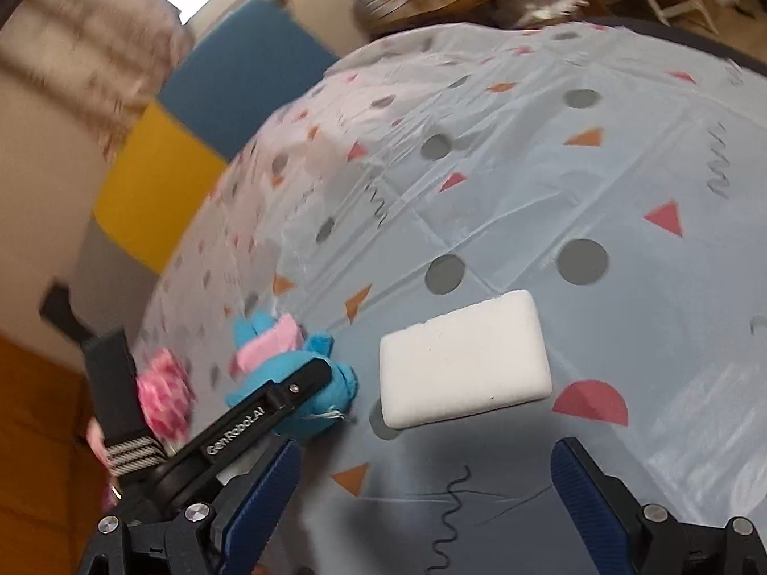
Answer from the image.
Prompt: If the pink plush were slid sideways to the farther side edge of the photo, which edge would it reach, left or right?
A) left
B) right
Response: B) right

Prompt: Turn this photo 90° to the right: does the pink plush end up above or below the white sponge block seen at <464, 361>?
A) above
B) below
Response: A) above

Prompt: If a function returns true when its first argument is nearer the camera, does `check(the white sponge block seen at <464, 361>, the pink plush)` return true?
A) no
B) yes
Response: B) yes

